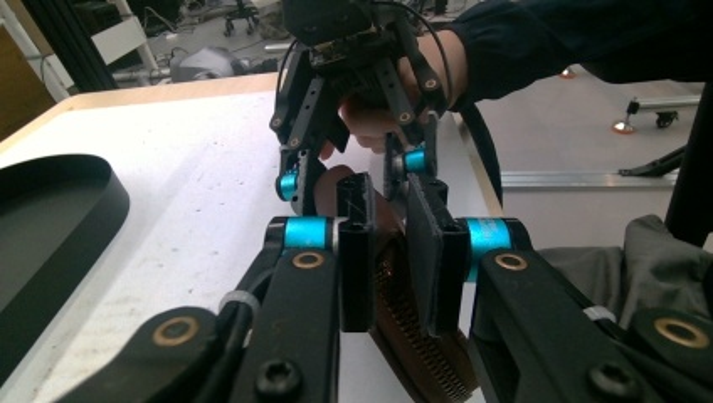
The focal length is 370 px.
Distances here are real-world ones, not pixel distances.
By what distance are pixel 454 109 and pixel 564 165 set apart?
1.121 meters

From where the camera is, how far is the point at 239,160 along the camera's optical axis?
34.6 cm

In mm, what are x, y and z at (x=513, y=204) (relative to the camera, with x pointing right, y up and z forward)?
(490, -8, 1138)

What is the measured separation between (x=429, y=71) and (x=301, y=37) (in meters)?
0.073

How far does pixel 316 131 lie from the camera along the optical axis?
20.7 cm

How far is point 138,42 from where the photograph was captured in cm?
230.3

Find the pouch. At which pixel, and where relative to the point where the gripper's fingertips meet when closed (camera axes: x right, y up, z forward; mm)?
(407, 334), offset (6, -39, 0)

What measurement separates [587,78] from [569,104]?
0.311 metres

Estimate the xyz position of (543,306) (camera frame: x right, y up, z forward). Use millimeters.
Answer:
(31, -17, 60)

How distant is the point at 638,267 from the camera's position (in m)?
0.293

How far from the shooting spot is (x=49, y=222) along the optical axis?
304mm

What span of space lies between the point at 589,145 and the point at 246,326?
154.4 cm

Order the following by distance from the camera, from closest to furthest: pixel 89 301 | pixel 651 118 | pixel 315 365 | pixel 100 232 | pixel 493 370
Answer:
pixel 315 365, pixel 493 370, pixel 89 301, pixel 100 232, pixel 651 118

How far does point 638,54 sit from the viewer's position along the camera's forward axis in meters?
0.300

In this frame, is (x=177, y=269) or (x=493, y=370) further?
(x=177, y=269)

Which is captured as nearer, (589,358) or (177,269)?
(589,358)

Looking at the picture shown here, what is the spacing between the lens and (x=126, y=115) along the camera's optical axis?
45.9 centimetres

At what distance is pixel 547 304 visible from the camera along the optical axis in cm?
6.0
